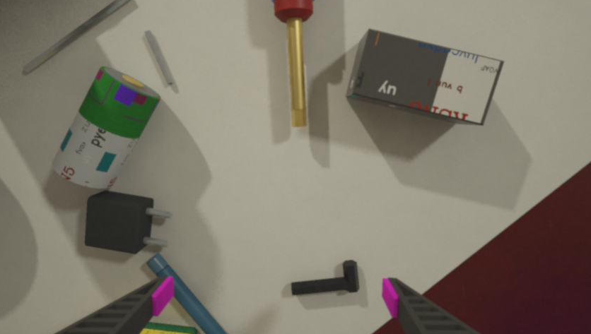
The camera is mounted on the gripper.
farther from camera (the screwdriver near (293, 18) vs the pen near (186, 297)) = the pen
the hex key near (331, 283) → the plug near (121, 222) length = 133 millimeters
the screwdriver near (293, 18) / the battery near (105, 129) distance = 116 millimeters
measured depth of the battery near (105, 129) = 171 millimeters
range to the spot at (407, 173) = 202 millimeters
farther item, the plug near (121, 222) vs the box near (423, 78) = the plug
